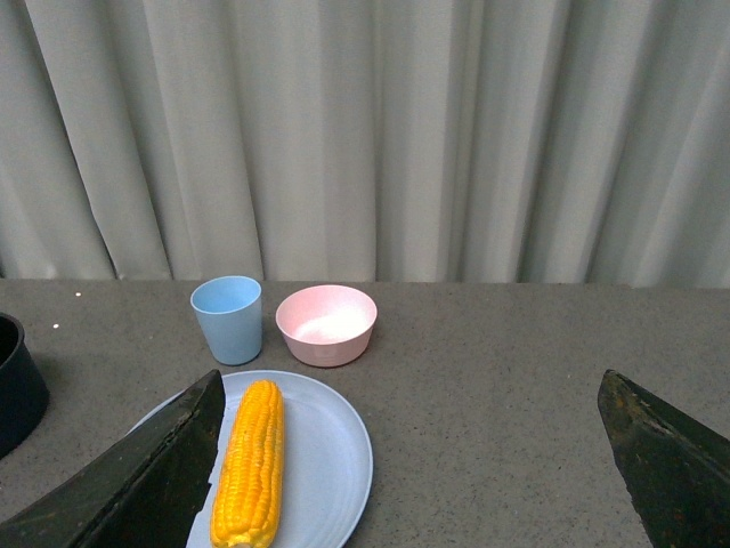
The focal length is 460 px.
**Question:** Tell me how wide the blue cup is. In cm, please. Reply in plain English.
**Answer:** Maybe 6.8 cm.

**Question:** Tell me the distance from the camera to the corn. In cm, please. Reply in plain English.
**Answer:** Approximately 35.0 cm.

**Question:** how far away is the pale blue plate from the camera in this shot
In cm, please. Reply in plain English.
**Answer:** Maybe 40.5 cm.

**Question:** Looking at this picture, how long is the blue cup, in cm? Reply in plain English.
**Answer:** Around 10.3 cm, longest side.

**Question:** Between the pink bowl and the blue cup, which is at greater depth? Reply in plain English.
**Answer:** The pink bowl lies farther out.

